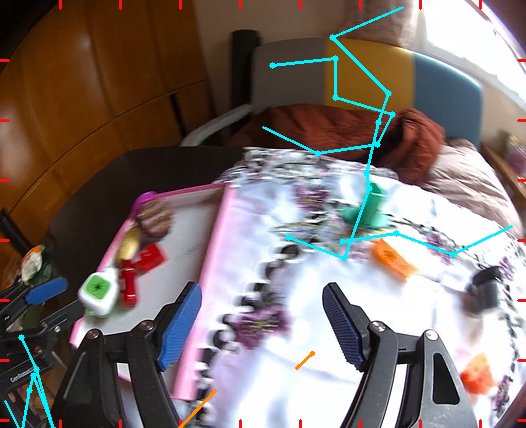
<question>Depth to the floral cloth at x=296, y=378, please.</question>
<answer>Roughly 14.7 centimetres from the viewpoint.</answer>
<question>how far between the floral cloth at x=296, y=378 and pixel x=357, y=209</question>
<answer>About 23.1 centimetres.</answer>
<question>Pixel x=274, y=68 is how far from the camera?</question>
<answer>Looks like 71.5 centimetres.</answer>
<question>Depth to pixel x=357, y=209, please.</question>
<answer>26.8 centimetres.</answer>
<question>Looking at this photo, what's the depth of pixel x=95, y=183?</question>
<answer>About 55.8 centimetres.</answer>
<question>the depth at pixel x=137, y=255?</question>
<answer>Maybe 26.9 centimetres.</answer>
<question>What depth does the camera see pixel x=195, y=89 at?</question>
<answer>Its depth is about 106.0 centimetres.</answer>
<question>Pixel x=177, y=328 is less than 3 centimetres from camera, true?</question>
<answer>no</answer>
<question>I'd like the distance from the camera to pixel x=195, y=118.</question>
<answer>About 114.8 centimetres from the camera.</answer>
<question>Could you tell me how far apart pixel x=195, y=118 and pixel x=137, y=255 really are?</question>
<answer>~120.5 centimetres</answer>
